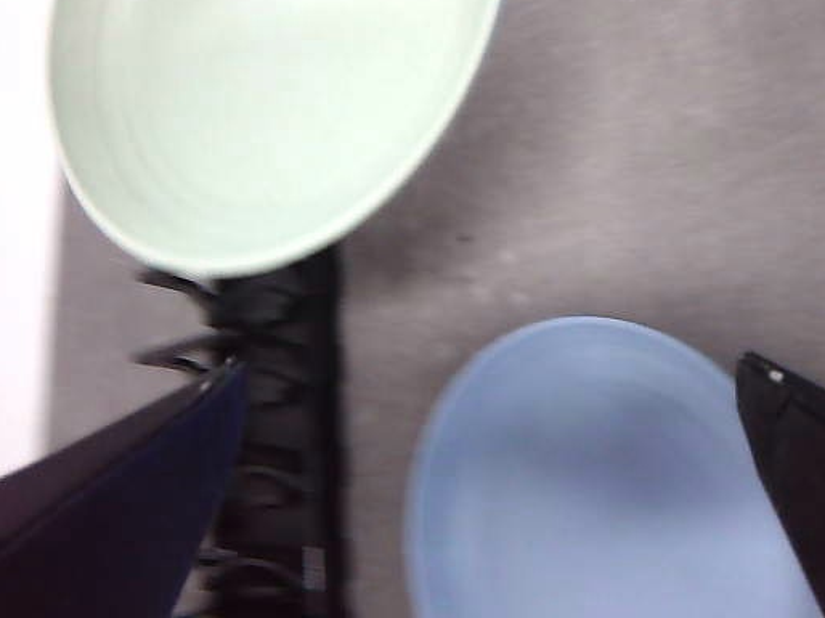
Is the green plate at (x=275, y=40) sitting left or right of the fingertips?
left

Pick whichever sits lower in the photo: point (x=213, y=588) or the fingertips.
point (x=213, y=588)

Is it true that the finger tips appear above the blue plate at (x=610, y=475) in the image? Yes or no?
yes

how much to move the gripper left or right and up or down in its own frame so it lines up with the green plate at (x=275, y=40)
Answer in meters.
left 0.093 meters / up 0.040 meters

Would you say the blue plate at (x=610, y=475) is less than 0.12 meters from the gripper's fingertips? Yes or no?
no

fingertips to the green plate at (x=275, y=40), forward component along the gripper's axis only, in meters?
around 0.204 meters

